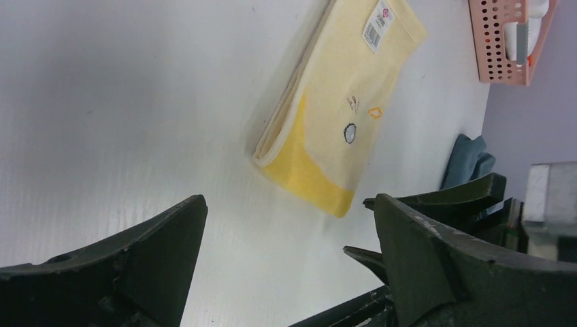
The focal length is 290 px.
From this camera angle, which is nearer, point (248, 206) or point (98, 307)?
point (98, 307)

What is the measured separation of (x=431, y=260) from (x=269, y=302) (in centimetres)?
21.1

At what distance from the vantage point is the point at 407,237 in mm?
107

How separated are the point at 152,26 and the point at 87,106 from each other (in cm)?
5.7

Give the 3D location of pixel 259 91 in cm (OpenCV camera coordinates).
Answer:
(-2.6, -5.5, 22.4)

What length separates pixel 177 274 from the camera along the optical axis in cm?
11.2

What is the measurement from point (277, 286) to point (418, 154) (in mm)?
296

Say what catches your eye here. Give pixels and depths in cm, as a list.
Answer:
- towel (333, 116): 26.9 cm

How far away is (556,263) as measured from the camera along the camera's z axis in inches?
2.59

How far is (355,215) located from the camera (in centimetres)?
34.6

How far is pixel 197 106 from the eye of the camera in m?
0.19

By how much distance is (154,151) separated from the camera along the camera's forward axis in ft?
0.58

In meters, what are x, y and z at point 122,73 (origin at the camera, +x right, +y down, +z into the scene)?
(-0.093, -0.049, 0.158)

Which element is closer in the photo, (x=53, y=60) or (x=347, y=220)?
(x=53, y=60)

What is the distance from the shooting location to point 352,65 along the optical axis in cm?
28.4

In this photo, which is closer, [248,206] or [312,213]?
[248,206]

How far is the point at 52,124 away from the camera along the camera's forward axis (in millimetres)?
141

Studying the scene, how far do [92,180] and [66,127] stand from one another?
3.0 centimetres
